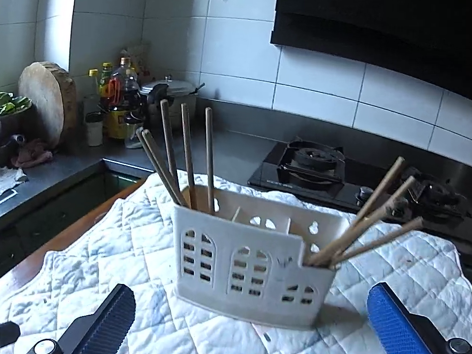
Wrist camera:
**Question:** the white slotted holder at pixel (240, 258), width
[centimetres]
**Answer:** Approx. 18.4 cm.

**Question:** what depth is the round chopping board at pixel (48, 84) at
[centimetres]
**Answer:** Approx. 67.3 cm.

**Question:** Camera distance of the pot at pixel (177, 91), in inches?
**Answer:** Approx. 38.8 in.

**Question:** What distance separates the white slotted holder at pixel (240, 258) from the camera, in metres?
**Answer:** Approx. 0.308 m.

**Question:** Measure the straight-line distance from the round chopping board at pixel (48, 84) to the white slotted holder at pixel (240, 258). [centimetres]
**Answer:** Approx. 81.4 cm.

